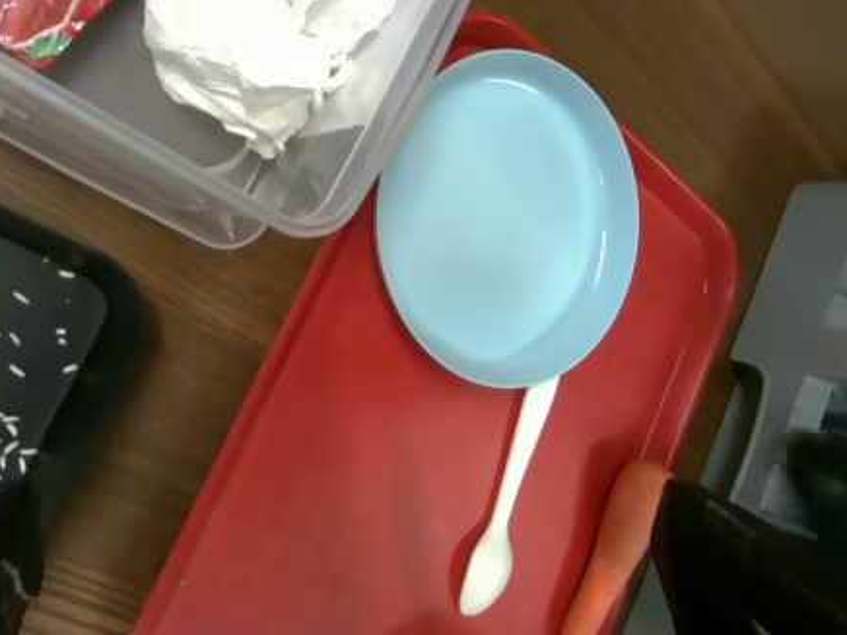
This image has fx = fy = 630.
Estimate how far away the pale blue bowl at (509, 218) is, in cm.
34.9
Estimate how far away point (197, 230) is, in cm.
28.6
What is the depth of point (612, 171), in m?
0.382
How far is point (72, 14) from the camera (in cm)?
24.1
